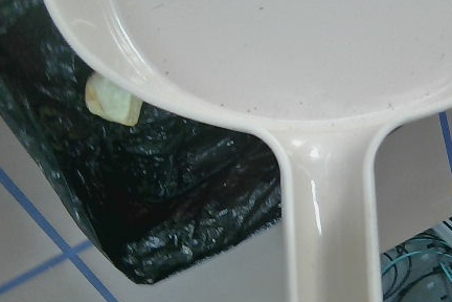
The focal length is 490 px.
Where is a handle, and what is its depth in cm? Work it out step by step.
Location: (333, 300)
Opposite edges: (287, 294), (379, 291)
Apparent size = √((379 − 287)² + (294 − 291)²) = 92 px
Physical size ≈ 2.7 cm
Distance from the camera = focal length × physical size ÷ apparent size = 490 × 2.7 ÷ 92 = 14.4 cm
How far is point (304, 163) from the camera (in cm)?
15.4
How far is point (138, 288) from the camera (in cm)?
61.5
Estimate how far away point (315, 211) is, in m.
0.153
